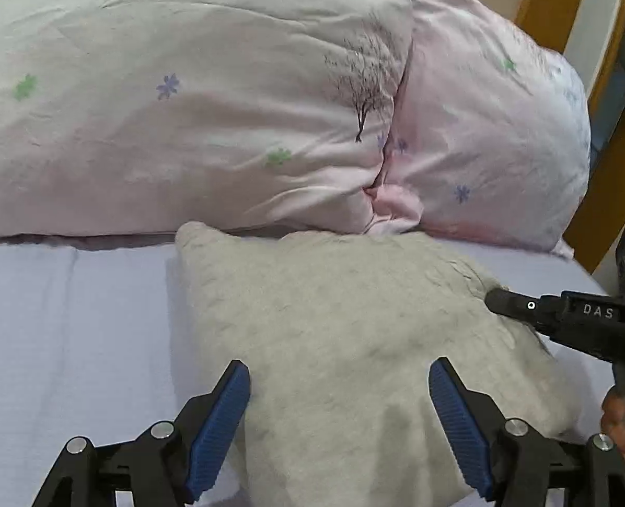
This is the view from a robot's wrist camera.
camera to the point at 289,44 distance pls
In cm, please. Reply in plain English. From where the picture was taken, the point at 289,44 is about 22.6 cm away.
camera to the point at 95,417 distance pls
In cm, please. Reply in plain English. From where the picture was taken, the point at 95,417 is about 13.4 cm away.
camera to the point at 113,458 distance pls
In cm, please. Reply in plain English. From where the picture was taken, the point at 113,458 is about 6.0 cm away.
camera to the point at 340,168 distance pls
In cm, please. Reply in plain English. From where the picture was taken, the point at 340,168 is about 30.4 cm away.
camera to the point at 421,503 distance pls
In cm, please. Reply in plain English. From where the picture was taken, the point at 421,503 is about 9.3 cm away.
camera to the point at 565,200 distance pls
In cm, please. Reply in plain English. From where the picture was taken, the point at 565,200 is about 41.8 cm away.
